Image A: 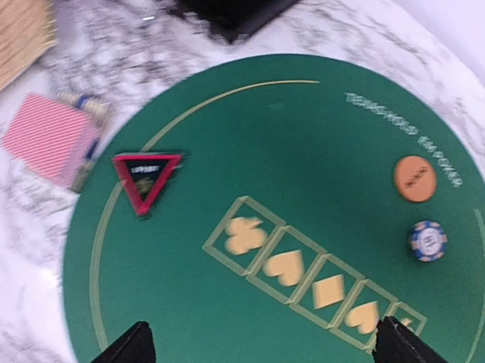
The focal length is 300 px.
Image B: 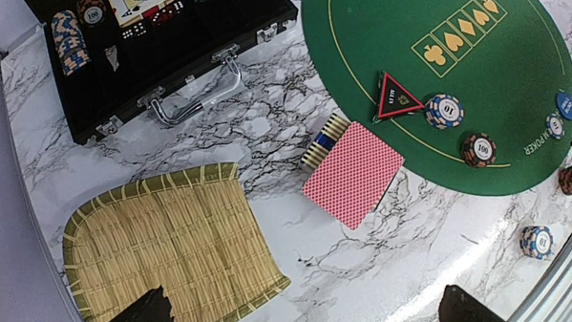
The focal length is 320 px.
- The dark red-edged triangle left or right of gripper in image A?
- left
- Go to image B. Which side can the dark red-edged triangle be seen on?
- right
